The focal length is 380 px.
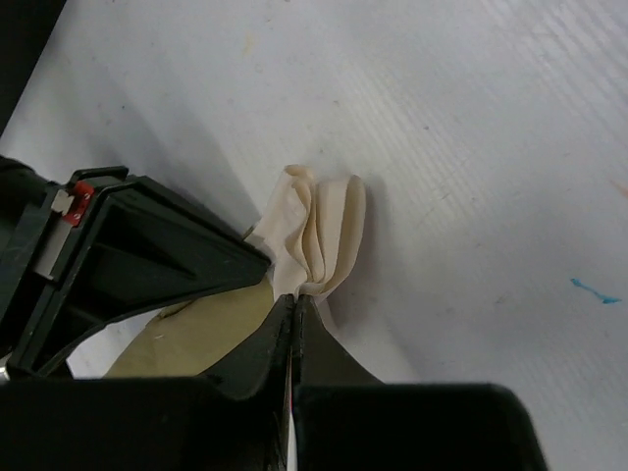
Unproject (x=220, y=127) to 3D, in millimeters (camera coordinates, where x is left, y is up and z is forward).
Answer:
(57, 63, 216)

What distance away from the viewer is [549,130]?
140 mm

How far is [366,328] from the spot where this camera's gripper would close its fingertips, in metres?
0.056

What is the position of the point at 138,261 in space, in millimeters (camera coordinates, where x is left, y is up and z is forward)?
(86, -11, 179)

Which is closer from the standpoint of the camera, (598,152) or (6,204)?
(598,152)

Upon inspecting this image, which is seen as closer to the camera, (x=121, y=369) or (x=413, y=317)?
(x=413, y=317)

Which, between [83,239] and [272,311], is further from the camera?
[83,239]

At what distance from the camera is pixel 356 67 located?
17.2cm

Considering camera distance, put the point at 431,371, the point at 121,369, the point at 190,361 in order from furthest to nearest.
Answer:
the point at 121,369 > the point at 190,361 > the point at 431,371

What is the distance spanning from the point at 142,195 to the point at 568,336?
0.198m

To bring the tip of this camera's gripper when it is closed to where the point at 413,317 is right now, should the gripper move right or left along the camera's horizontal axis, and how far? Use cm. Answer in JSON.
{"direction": "right", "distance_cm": 5.1}

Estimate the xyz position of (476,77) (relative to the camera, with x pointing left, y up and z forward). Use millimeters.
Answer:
(-61, 63, 149)

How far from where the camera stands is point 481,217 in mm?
156

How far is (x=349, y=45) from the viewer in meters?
0.172

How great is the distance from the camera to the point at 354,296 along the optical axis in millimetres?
191

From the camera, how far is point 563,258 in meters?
0.144

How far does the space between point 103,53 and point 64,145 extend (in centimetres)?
8.5

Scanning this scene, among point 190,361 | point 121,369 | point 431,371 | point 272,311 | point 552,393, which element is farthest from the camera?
point 121,369

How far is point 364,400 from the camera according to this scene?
33 mm

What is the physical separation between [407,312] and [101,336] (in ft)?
0.860

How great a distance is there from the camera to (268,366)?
8.1 centimetres

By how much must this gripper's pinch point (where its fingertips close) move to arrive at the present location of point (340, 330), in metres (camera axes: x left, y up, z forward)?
(-0.018, -0.023, 0.050)

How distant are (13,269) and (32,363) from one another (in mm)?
47

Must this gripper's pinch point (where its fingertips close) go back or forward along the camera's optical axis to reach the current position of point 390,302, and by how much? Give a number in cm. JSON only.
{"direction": "forward", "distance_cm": 3.3}

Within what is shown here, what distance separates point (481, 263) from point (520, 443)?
0.452 ft

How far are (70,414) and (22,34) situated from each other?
0.350 m

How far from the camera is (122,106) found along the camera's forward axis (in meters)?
0.254
